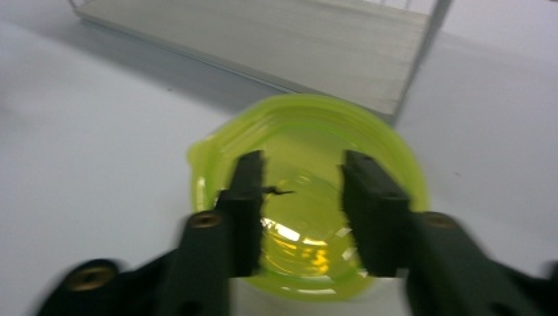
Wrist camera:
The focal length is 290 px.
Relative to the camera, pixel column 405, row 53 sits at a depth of 255 mm.
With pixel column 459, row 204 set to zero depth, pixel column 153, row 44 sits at 125 mm.
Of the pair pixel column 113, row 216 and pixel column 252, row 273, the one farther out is pixel column 113, row 216.
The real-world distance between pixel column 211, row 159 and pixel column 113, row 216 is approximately 100 mm.
